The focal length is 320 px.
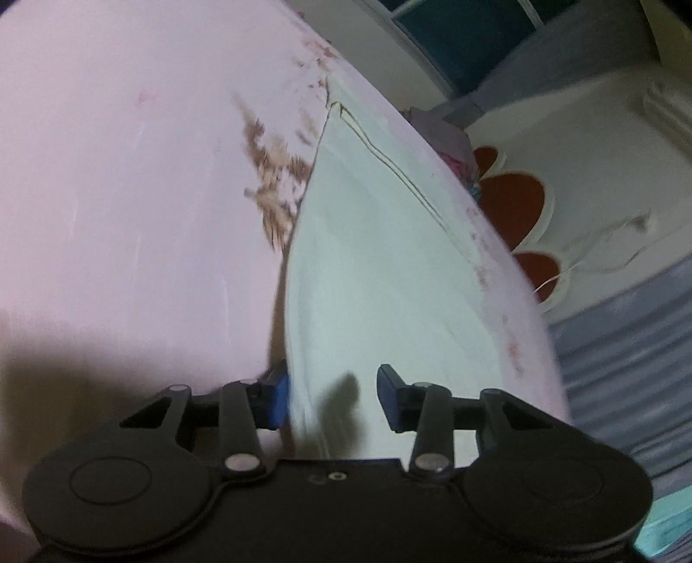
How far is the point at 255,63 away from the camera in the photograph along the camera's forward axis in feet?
0.828

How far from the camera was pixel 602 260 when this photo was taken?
3.639 feet

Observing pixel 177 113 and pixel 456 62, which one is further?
pixel 456 62

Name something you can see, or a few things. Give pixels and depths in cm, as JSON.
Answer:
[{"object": "scalloped headboard", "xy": [514, 203], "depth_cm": 155.0}]

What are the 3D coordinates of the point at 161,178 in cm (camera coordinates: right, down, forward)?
(-9.7, -6.2, 14.4)

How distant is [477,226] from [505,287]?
165 mm

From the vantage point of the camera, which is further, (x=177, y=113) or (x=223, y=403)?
(x=177, y=113)

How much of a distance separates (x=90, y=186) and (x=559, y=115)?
8.333ft

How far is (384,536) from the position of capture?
0.041 m

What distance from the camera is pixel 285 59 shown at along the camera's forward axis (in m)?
0.302

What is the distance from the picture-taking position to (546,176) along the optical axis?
1.516 meters

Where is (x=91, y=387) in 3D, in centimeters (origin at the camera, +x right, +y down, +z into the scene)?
(-9.3, 3.5, 8.8)

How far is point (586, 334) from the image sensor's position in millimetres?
979

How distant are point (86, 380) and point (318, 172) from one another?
0.227 m

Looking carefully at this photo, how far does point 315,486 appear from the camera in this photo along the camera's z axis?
0.054 metres

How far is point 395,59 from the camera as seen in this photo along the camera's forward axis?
1585 millimetres

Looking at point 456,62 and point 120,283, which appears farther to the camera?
point 456,62

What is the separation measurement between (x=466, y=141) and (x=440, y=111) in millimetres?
317
